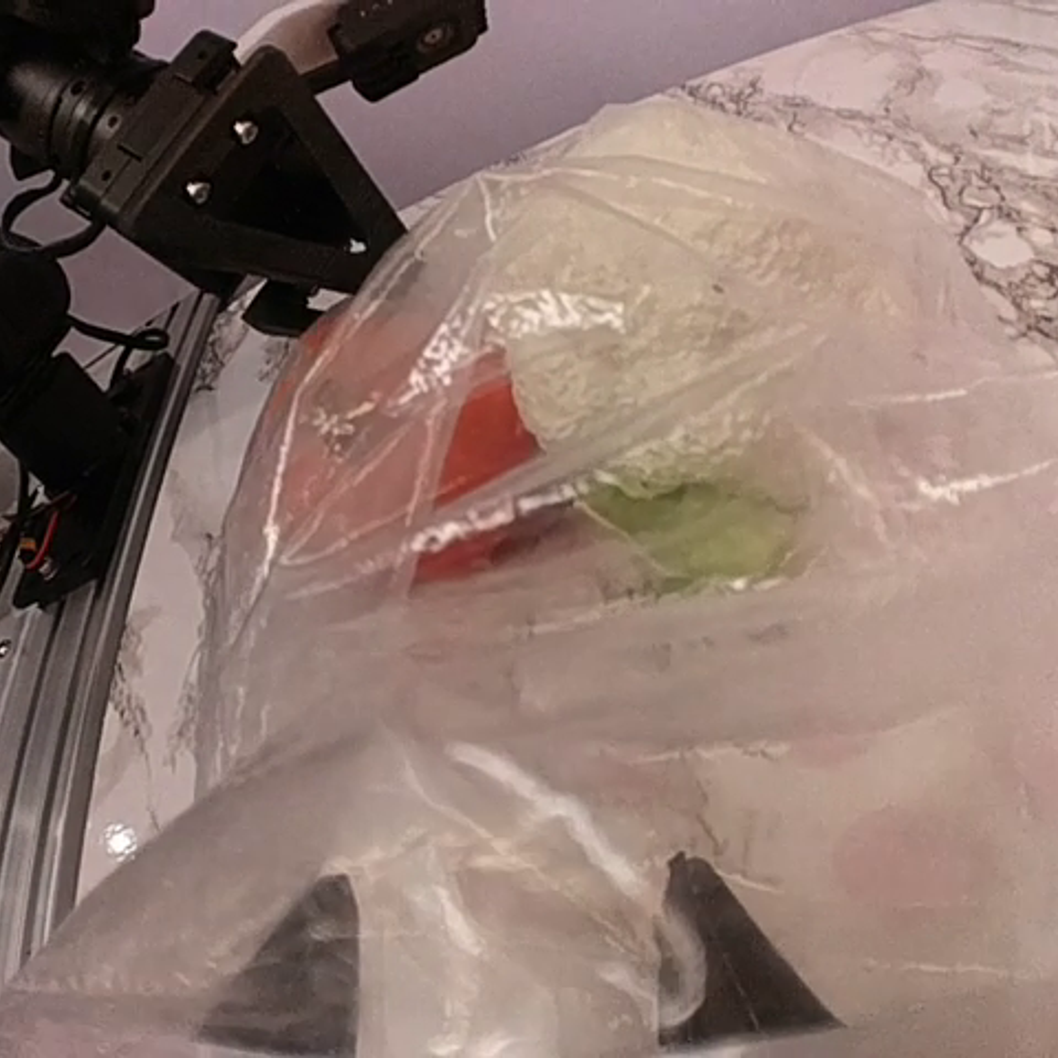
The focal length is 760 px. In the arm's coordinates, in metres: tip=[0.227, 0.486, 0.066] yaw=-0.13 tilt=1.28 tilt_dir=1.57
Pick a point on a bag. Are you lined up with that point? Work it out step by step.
Bag: pixel (710, 662)
Spot straight below the gripper: (615, 975)
Offset right in the image ≈ 0.030 m
Offset up in the image ≈ 0.065 m
Image right, in the arm's axes = (cos(yaw), sin(yaw)) = (cos(-0.13), sin(-0.13)) = (0.992, -0.130)
Image up, in the arm's axes = (-sin(yaw), cos(yaw)) = (0.130, 0.992)
Move = offset right × image right + offset up × image up = 0.030 × (0.992, -0.130) + 0.065 × (0.130, 0.992) = (0.038, 0.061) m
New position = tip + move = (0.227, 0.486) + (0.038, 0.061) = (0.265, 0.547) m
Length of the move = √(0.038² + 0.061²) = 0.072 m
Lined up (within 0.02 m)? 0.072 ≥ 0.02, so no
